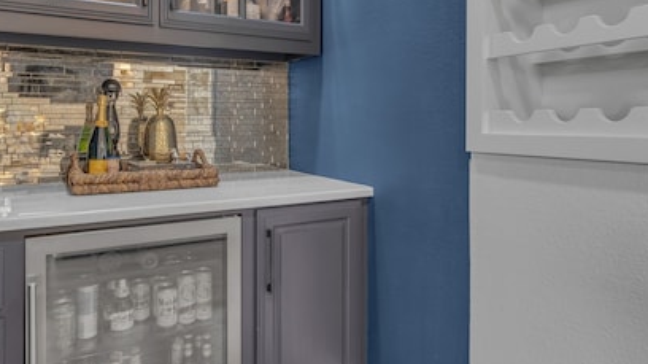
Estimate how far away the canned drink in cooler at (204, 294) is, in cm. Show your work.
Edge pixels: (204, 266), (204, 321)
Actual span ~ 17.4 cm
Apparent span = 321 - 266 = 55 px
Focal length ~ 480 px
Distance = focal length * actual span / apparent span = 480 * 17.4 / 55 = 151.9 cm
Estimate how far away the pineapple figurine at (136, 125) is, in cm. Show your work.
Edge pixels: (141, 92), (134, 158)
Actual span ~ 27.2 cm
Apparent span = sqrt((141 - 134)**2 + (158 - 92)**2) = 66 px
Distance = focal length * actual span / apparent span = 480 * 27.2 / 66 = 197.8 cm
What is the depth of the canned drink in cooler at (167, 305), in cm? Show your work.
Edge pixels: (165, 282), (165, 328)
Actual span ~ 14.3 cm
Apparent span = 328 - 282 = 46 px
Distance = focal length * actual span / apparent span = 480 * 14.3 / 46 = 149.2 cm
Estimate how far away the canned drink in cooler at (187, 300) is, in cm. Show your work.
Edge pixels: (185, 269), (187, 325)
Actual span ~ 17.5 cm
Apparent span = sqrt((187 - 185)**2 + (325 - 269)**2) = 56 px
Distance = focal length * actual span / apparent span = 480 * 17.5 / 56 = 150.0 cm
